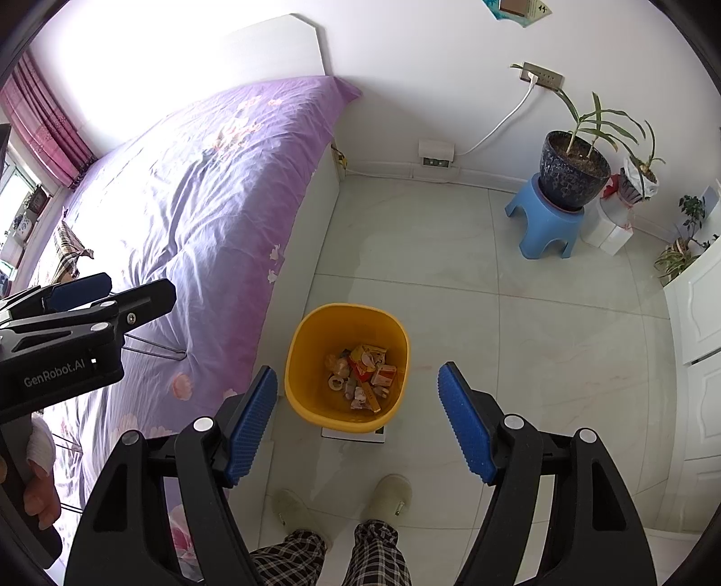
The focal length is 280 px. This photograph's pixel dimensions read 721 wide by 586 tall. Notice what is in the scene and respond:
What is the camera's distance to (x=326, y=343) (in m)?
0.619

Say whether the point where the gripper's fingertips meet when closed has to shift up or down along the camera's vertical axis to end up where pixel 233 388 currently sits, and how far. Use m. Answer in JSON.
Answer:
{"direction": "down", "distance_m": 0.127}

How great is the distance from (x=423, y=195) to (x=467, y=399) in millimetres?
1117

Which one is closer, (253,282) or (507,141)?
(253,282)

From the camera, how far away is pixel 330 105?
0.725m

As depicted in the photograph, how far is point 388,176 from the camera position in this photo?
3.777 feet

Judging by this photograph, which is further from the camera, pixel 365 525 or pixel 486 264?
pixel 486 264

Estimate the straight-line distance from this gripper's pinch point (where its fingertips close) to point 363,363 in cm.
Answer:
51.3

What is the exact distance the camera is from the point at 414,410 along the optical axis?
0.750 meters

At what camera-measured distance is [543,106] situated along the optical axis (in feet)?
2.104

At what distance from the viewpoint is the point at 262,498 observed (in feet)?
2.135

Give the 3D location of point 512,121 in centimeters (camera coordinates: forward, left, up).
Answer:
(75.6, -56.0, 64.3)

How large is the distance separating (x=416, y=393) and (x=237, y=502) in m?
0.598

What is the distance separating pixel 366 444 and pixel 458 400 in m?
0.735

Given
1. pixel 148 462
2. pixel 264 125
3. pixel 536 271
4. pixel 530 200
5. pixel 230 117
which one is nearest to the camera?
pixel 148 462

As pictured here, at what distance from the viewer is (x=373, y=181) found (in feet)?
3.771

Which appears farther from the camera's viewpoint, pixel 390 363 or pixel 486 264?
pixel 486 264

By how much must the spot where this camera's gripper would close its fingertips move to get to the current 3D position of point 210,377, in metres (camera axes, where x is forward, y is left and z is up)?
(0.273, 0.250, -0.098)

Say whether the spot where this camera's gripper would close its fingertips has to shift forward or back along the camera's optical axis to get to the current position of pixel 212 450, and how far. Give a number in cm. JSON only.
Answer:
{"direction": "back", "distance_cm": 5.8}

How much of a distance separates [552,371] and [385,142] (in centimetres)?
105.0

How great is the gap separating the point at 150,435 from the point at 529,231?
1193 millimetres

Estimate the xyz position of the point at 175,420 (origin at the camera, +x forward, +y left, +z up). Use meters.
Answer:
(0.349, 0.305, -0.203)

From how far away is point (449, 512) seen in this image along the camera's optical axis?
59.7 cm

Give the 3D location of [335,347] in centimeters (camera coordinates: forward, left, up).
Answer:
(65.8, 6.0, -12.2)

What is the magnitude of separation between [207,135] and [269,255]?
58.5cm

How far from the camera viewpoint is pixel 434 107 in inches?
31.60

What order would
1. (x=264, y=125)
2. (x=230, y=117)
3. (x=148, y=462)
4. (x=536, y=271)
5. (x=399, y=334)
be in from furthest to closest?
1. (x=536, y=271)
2. (x=230, y=117)
3. (x=264, y=125)
4. (x=399, y=334)
5. (x=148, y=462)
